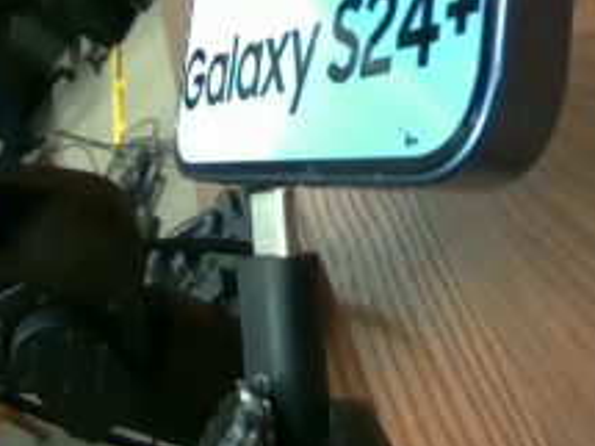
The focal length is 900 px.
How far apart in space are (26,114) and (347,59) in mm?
3654

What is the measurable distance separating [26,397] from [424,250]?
17.9 centimetres

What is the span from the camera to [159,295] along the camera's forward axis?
1.197 feet

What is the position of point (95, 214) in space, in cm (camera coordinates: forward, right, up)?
(36.0, -8.0, 0.4)

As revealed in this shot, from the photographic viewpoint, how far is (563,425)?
0.319 metres

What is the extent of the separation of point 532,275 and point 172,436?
0.500 feet

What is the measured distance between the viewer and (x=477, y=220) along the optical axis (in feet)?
1.291

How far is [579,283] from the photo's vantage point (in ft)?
1.105

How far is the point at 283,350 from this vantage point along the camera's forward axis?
0.093 metres

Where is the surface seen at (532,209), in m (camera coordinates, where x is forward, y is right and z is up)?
(0.371, 0.097, 0.006)

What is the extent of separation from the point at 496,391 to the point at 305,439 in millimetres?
274

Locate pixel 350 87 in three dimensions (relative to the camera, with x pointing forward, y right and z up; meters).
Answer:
(0.085, 0.005, 0.013)

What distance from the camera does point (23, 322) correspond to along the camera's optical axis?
12.86 inches

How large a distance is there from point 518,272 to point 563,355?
0.044m

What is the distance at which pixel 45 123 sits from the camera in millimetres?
3533

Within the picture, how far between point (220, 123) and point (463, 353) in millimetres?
272

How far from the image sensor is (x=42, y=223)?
34.7 cm

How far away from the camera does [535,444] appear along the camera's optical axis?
32.5 cm
